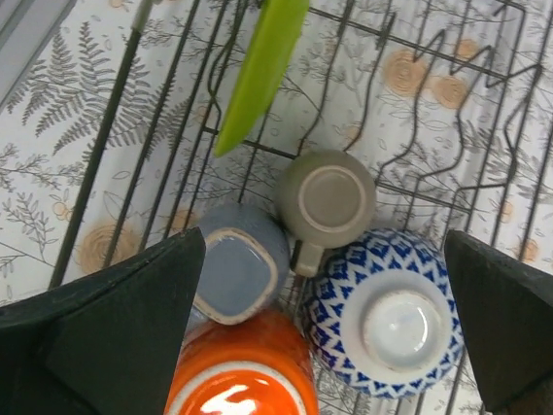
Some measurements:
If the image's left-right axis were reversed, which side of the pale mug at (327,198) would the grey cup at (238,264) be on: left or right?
right

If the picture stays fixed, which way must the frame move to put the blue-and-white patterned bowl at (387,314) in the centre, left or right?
right

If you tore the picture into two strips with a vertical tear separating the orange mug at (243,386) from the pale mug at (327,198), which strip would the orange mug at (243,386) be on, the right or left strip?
left

